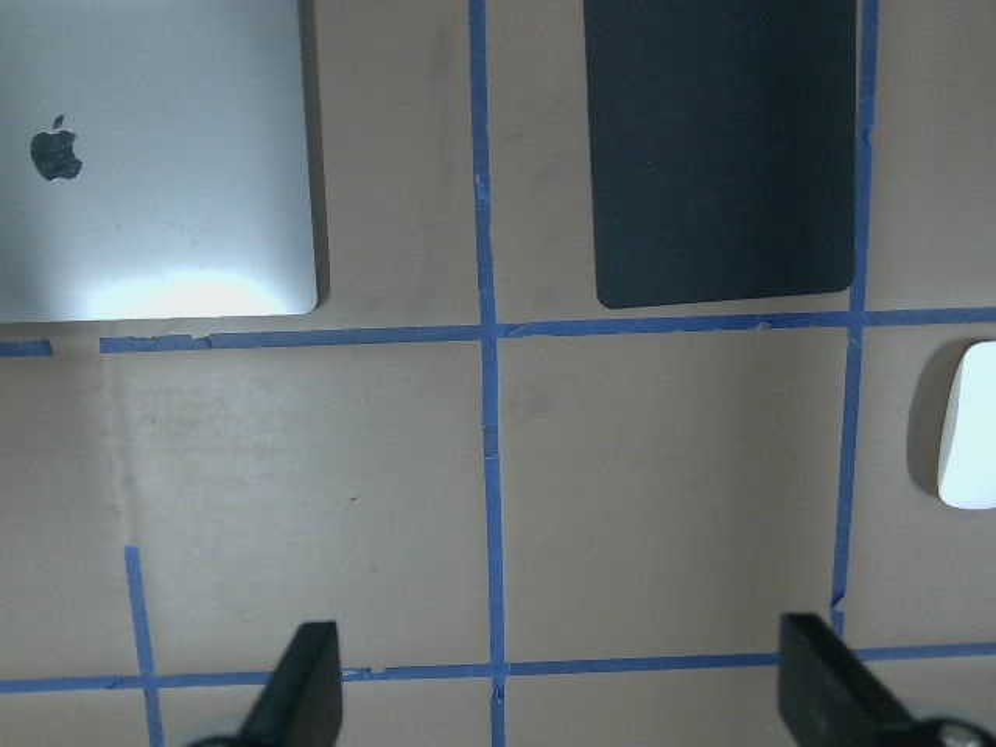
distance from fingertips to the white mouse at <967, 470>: 44 centimetres.
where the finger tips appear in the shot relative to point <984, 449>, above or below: Below.
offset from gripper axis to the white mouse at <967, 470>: 30 centimetres right, then 4 centimetres down.
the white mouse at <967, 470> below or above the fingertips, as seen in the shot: Above.
